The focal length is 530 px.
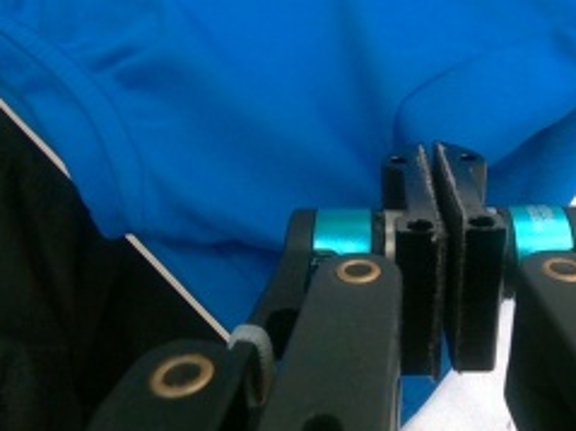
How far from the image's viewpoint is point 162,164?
0.567 feet

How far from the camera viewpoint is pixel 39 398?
31.5cm

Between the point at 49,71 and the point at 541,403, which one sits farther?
the point at 49,71

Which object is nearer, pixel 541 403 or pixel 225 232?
pixel 541 403

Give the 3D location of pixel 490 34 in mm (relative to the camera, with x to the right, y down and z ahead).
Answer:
(72, -65, 177)

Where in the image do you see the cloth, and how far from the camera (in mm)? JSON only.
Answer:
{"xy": [263, 49], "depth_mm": 189}

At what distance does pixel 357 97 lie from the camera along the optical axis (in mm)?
173

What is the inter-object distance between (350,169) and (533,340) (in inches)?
3.99

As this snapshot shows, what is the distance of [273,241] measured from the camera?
6.44 inches

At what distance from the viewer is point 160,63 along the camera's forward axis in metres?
0.184

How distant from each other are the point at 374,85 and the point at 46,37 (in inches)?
4.84

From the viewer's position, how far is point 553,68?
6.62 inches

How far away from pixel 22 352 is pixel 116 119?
19.7 centimetres

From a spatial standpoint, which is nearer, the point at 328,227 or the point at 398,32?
the point at 328,227

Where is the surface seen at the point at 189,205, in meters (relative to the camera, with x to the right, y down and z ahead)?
(-0.029, -0.003, 0.165)

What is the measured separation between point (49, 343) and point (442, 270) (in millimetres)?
316

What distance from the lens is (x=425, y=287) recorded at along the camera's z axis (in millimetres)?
83

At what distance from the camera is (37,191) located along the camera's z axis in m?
0.385
